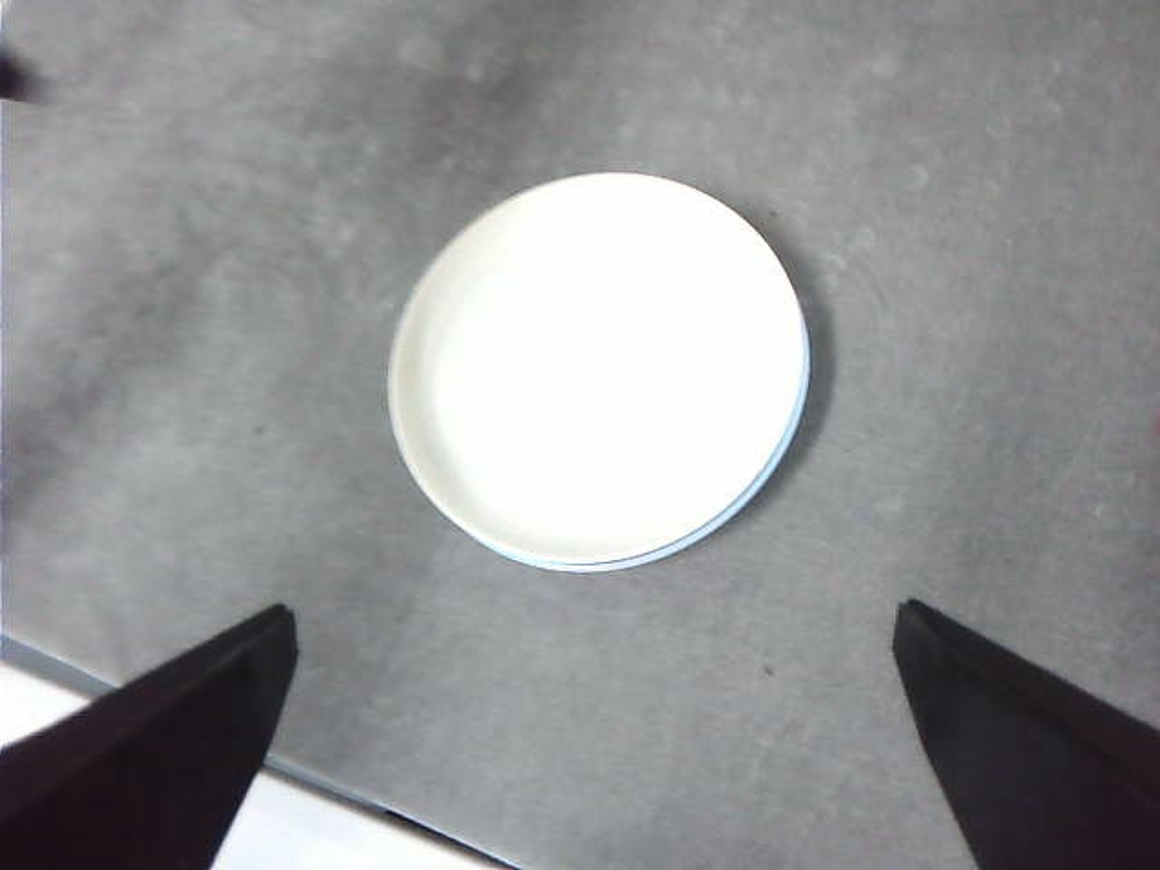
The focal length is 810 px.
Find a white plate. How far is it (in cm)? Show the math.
Location: (599, 376)
Edges: (452, 518), (746, 223)
Apparent size = √((746 - 452)² + (518 - 223)²) = 416 px
Physical size ≈ 20.4 cm
Depth = focal length · physical size / apparent size = 810 · 20.4 / 416 = 39.7 cm
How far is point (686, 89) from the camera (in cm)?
48.1
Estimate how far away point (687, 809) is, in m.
0.338
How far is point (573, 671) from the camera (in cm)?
37.2
